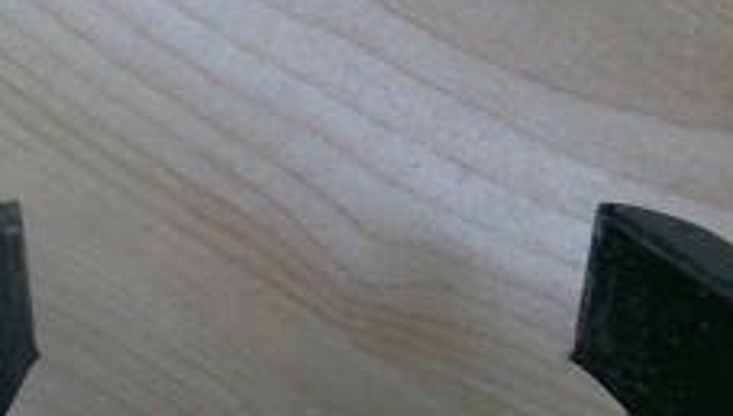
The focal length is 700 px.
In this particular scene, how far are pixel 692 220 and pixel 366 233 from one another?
6.2 cm

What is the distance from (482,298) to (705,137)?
0.171 feet

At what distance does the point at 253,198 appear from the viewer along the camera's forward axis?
0.419 feet

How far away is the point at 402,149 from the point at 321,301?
3.2 centimetres

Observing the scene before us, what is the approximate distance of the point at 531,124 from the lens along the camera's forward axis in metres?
0.137

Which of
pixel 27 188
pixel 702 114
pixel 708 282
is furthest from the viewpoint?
pixel 702 114

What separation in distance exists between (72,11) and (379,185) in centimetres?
6.5

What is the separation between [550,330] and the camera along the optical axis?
13.6 cm

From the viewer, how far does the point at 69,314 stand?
121 millimetres

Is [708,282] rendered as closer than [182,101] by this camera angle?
Yes

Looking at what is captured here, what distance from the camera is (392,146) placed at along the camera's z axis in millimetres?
132

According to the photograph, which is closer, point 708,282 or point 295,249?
point 708,282

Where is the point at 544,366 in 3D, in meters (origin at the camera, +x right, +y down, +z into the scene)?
(0.032, 0.029, 0.136)

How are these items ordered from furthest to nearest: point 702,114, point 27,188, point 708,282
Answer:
point 702,114
point 27,188
point 708,282

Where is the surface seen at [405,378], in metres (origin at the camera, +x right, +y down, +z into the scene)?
(0.007, 0.032, 0.131)

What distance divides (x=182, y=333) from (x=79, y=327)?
0.74 inches

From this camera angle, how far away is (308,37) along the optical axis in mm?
130

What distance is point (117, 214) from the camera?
123mm

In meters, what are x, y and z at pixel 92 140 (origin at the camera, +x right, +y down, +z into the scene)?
(-0.050, -0.012, 0.123)

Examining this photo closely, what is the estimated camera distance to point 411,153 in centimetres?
13.3

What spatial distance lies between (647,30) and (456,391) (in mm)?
77

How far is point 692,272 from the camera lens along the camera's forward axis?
0.270ft
